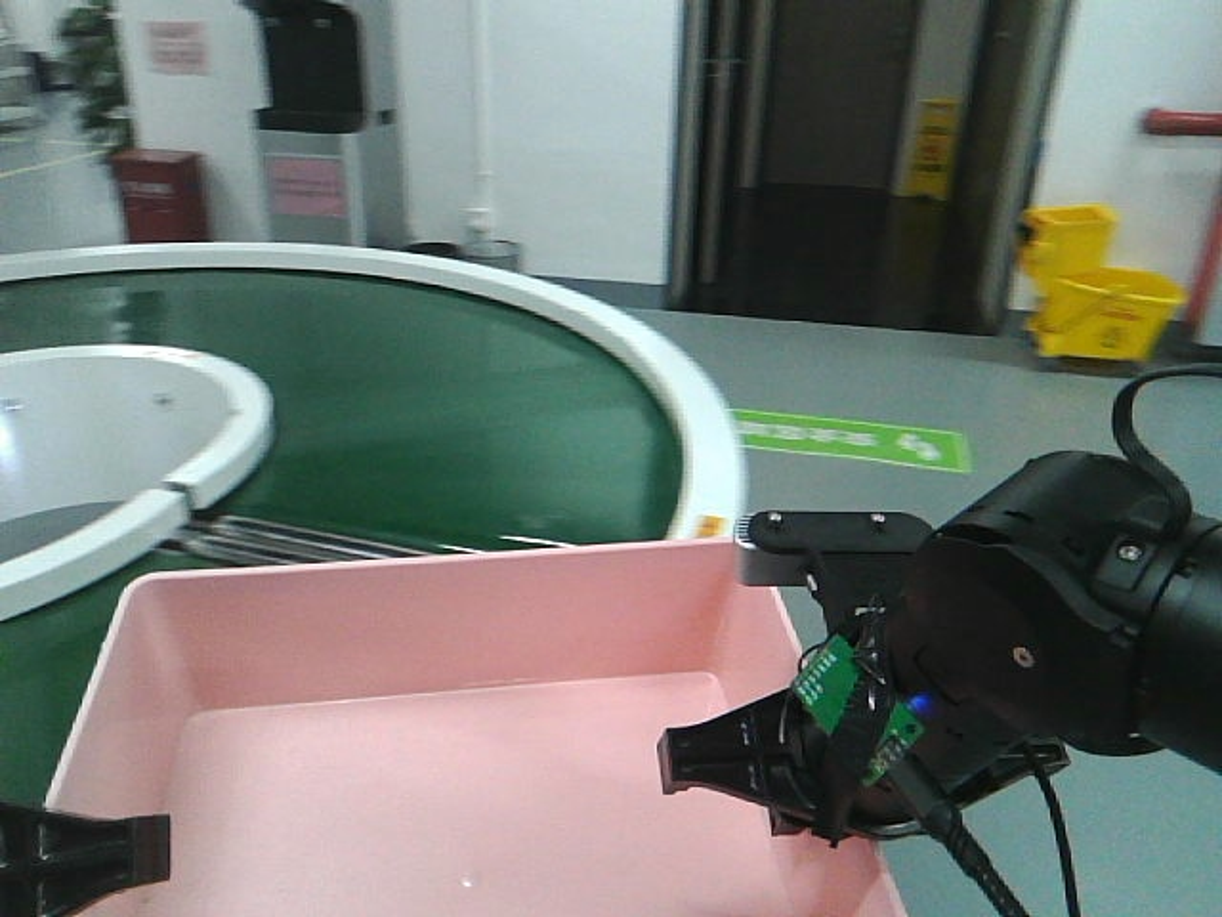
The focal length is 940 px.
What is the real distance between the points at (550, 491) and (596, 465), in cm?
8.7
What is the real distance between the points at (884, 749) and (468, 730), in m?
0.291
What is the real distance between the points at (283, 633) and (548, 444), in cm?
68.2
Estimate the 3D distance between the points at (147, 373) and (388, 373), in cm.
34.3
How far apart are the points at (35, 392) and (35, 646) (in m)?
0.611
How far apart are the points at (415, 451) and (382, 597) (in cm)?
66.6
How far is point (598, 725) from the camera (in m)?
0.528
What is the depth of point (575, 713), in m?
0.535
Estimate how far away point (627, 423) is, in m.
1.212
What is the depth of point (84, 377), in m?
1.319
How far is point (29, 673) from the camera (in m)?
0.775
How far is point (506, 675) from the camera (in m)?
0.538
